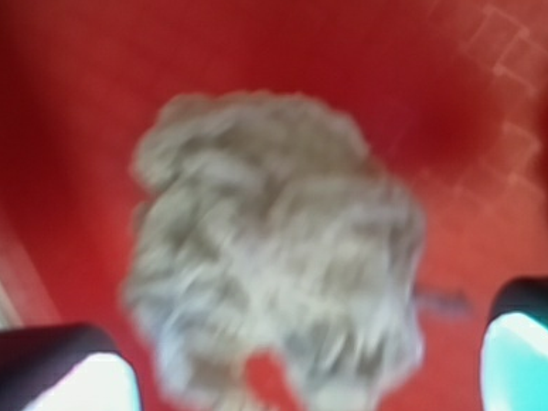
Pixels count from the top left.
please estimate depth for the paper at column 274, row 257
5.9 centimeters

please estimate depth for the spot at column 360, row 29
8.5 centimeters

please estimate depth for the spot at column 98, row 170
10.7 centimeters

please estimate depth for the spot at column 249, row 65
9.1 centimeters

